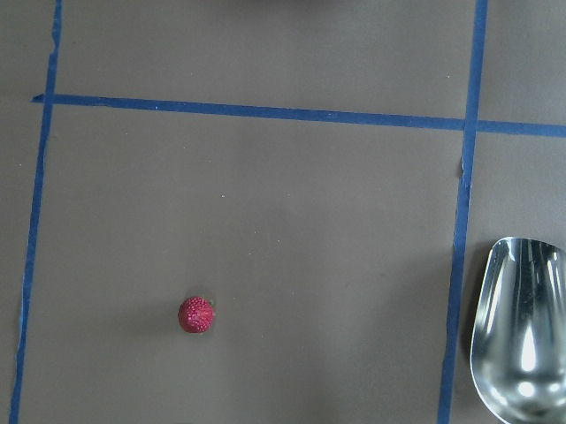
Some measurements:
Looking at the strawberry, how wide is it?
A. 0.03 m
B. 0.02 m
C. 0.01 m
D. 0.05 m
A.
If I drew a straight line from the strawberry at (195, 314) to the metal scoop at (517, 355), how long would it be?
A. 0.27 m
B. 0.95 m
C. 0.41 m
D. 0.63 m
A.
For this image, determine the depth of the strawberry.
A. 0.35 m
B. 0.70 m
A.
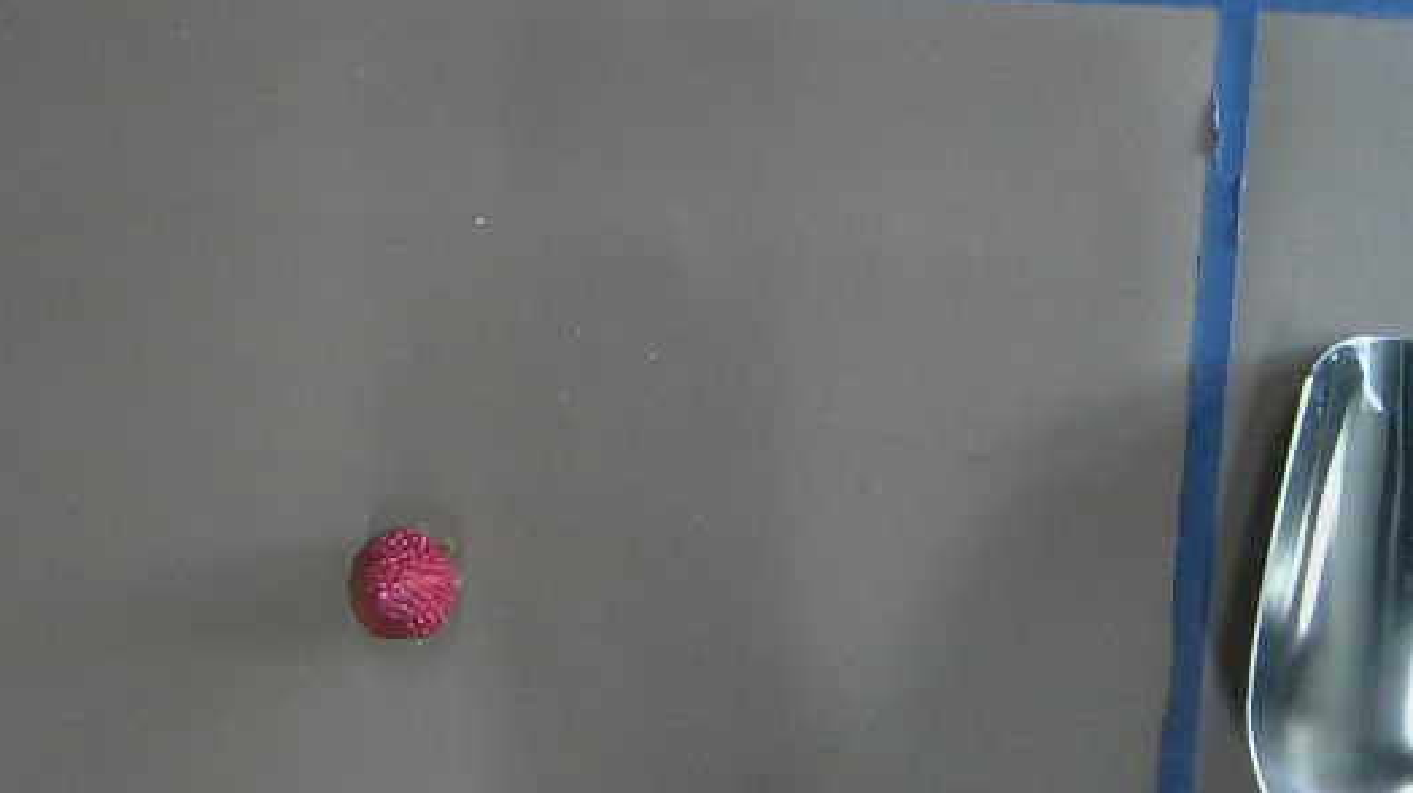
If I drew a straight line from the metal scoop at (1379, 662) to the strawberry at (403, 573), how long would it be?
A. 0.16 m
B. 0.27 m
B.
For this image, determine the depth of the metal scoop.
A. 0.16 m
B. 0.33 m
B.
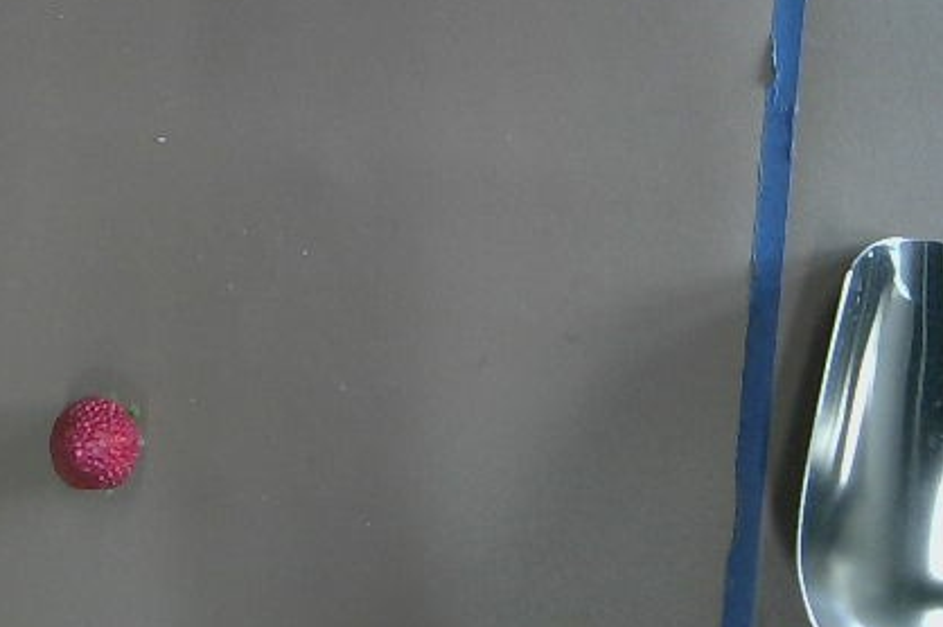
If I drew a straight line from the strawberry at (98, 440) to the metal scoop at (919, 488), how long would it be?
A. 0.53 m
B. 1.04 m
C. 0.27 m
C.
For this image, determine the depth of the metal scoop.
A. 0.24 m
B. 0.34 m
B.
